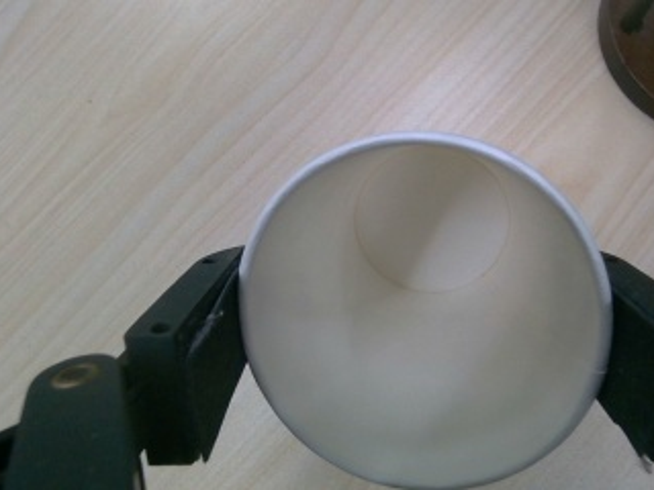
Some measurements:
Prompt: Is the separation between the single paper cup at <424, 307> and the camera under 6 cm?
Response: no

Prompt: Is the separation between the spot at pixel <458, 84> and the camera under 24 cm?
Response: yes

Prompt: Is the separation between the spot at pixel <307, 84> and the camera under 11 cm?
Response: no

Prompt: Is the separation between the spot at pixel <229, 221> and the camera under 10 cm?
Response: no

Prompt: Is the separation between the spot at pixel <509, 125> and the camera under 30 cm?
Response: yes

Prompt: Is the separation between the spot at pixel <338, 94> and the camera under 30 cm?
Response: yes

